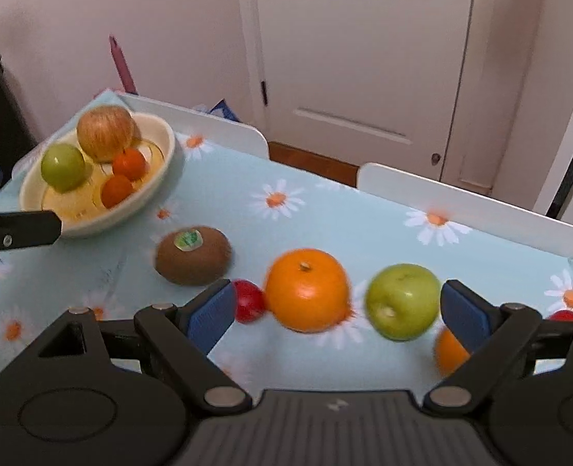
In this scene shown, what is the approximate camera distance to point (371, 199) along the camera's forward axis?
35.7 cm

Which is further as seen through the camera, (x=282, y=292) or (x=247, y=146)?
(x=247, y=146)

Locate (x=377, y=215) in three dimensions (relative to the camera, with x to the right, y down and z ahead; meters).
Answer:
(0.083, -0.015, 0.344)

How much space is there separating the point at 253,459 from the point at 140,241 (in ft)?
1.109

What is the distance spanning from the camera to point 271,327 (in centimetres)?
28.5

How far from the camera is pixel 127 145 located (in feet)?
1.393

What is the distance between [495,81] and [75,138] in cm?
110.1

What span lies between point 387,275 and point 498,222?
0.132 metres

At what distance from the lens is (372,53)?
114.2 centimetres

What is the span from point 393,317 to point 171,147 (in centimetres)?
28.4

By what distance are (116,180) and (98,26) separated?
2.486 feet

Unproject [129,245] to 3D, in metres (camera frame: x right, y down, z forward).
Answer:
(-0.153, 0.015, 0.353)

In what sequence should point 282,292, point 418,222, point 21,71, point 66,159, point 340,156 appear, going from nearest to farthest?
point 282,292 → point 418,222 → point 66,159 → point 21,71 → point 340,156

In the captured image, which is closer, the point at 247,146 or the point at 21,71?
the point at 247,146

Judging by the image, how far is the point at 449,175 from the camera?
1326 millimetres

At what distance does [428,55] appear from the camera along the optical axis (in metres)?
1.039

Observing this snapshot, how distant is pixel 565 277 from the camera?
271 millimetres

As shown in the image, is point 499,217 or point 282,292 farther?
point 499,217

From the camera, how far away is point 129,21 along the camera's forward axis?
90.7 cm

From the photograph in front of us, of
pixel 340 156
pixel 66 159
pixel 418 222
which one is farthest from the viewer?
pixel 340 156

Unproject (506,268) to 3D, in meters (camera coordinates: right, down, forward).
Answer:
(0.186, 0.034, 0.289)

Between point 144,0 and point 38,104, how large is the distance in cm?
42.8

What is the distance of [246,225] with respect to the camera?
0.356 m
